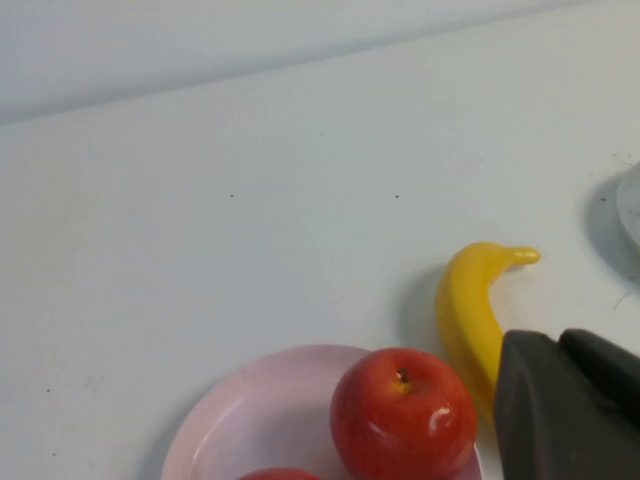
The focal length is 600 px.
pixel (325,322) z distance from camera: 17.5 inches.
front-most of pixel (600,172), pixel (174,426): Pixel (174,426).
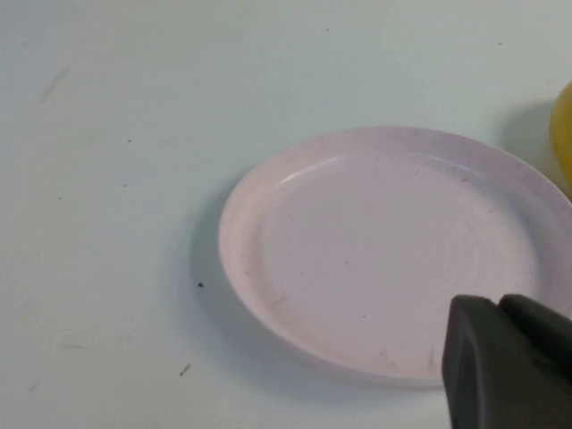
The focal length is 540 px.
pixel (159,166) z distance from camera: 14.3 inches.
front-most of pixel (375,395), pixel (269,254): Pixel (375,395).
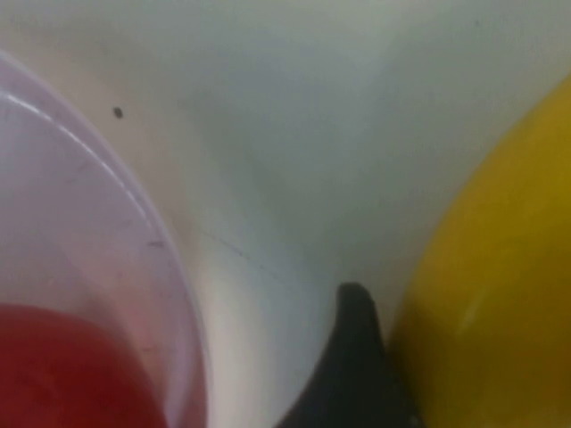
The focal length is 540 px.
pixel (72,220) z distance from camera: 6.5 inches.
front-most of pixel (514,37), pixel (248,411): Pixel (514,37).
